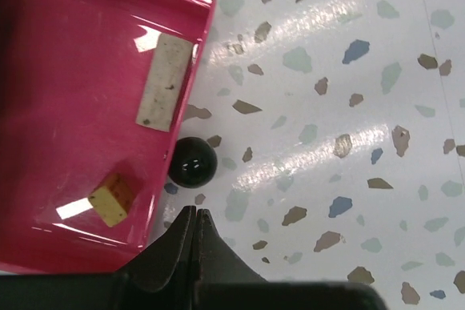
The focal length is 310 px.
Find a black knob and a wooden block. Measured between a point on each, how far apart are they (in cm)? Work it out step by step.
Black knob: at (194, 166), depth ≈ 17.4 cm
Wooden block: at (174, 51), depth ≈ 19.2 cm
Difference across the image ≈ 7.2 cm
Depth difference = 19.2 - 17.4 = 1.8 cm
Distance = √(difference across the image² + depth difference²) = √(7.2² + 1.8²) = 7.4 cm
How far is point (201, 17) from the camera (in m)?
0.169
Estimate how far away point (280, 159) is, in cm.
20.8
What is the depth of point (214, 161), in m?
0.183
